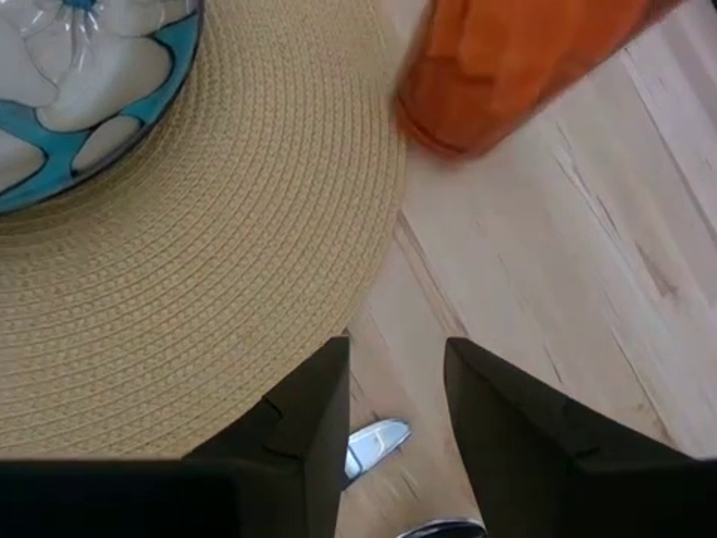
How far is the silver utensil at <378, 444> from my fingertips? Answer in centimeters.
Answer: Approx. 12.9 centimeters.
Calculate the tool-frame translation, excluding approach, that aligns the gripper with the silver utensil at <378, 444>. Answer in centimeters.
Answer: Right: 0.2 centimeters, down: 9.6 centimeters.
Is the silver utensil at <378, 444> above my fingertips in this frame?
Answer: No.
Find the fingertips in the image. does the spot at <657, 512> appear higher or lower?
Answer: Lower.
